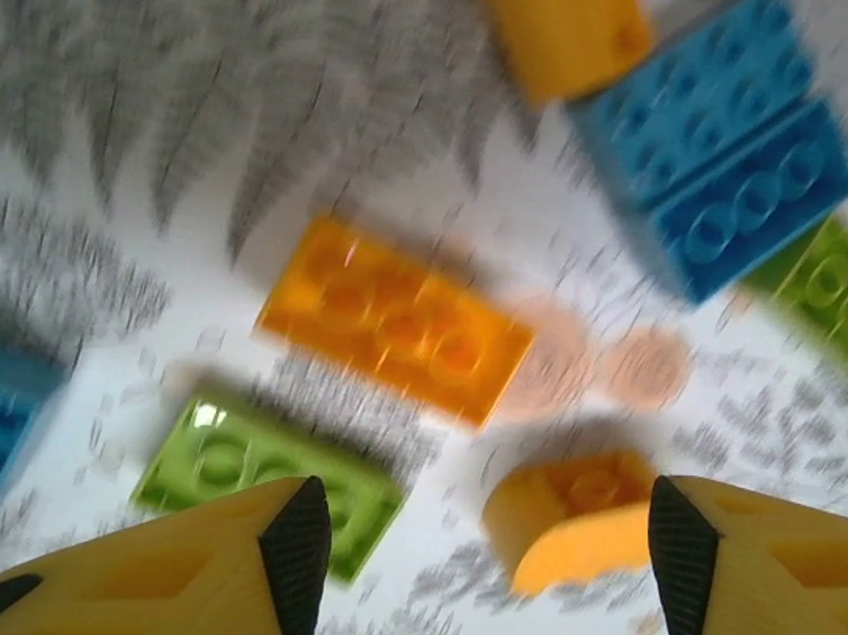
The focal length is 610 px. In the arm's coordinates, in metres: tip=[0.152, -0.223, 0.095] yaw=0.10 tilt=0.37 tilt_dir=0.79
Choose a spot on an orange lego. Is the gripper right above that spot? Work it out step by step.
Orange lego: pixel (352, 301)
Going straight down, the gripper lands at: (412, 366)
Offset right in the image ~ -0.014 m
Offset up in the image ~ 0.019 m
Image right, in the arm's axes = (cos(yaw), sin(yaw)) = (cos(0.10), sin(0.10)) = (0.995, 0.100)
Image up, in the arm's axes = (-sin(yaw), cos(yaw)) = (-0.100, 0.995)
Move = offset right * image right + offset up * image up = -0.014 * (0.995, 0.100) + 0.019 * (-0.100, 0.995) = (-0.016, 0.018) m
New position = tip + move = (0.152, -0.223) + (-0.016, 0.018) = (0.136, -0.205) m
Distance to move = sqrt((-0.016)**2 + 0.018**2) = 0.024 m
Lined up (within 0.02 m)? 0.024 >= 0.02, so no
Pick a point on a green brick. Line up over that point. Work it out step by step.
Green brick: pixel (224, 449)
Going straight down, the gripper lands at: (412, 366)
Offset right in the image ~ -0.048 m
Offset up in the image ~ -0.021 m
Image right, in the arm's axes = (cos(yaw), sin(yaw)) = (cos(0.10), sin(0.10)) = (0.995, 0.100)
Image up, in the arm's axes = (-sin(yaw), cos(yaw)) = (-0.100, 0.995)
Move = offset right * image right + offset up * image up = -0.048 * (0.995, 0.100) + (-0.021) * (-0.100, 0.995) = (-0.046, -0.026) m
New position = tip + move = (0.152, -0.223) + (-0.046, -0.026) = (0.106, -0.249) m
Distance to move = sqrt((-0.046)**2 + (-0.026)**2) = 0.053 m
Already lined up (within 0.02 m)? 0.053 >= 0.02, so no
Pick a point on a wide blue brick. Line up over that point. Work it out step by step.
Wide blue brick: pixel (657, 129)
Going straight down, the gripper lands at: (412, 366)
Offset right in the image ~ 0.066 m
Offset up in the image ~ 0.059 m
Image right, in the arm's axes = (cos(yaw), sin(yaw)) = (cos(0.10), sin(0.10)) = (0.995, 0.100)
Image up, in the arm's axes = (-sin(yaw), cos(yaw)) = (-0.100, 0.995)
Move = offset right * image right + offset up * image up = 0.066 * (0.995, 0.100) + 0.059 * (-0.100, 0.995) = (0.060, 0.065) m
New position = tip + move = (0.152, -0.223) + (0.060, 0.065) = (0.212, -0.158) m
Distance to move = sqrt(0.060**2 + 0.065**2) = 0.088 m
Already lined up (within 0.02 m)? 0.088 >= 0.02, so no
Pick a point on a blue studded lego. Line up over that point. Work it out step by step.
Blue studded lego: pixel (11, 383)
Going straight down, the gripper lands at: (412, 366)
Offset right in the image ~ -0.089 m
Offset up in the image ~ 0.005 m (measured parallel to the ground, though from here the point appears below the landing spot)
Image right, in the arm's axes = (cos(yaw), sin(yaw)) = (cos(0.10), sin(0.10)) = (0.995, 0.100)
Image up, in the arm's axes = (-sin(yaw), cos(yaw)) = (-0.100, 0.995)
Move = offset right * image right + offset up * image up = -0.089 * (0.995, 0.100) + 0.005 * (-0.100, 0.995) = (-0.089, -0.004) m
New position = tip + move = (0.152, -0.223) + (-0.089, -0.004) = (0.063, -0.227) m
Distance to move = sqrt((-0.089)**2 + (-0.004)**2) = 0.089 m
Already lined up (within 0.02 m)? 0.089 >= 0.02, so no
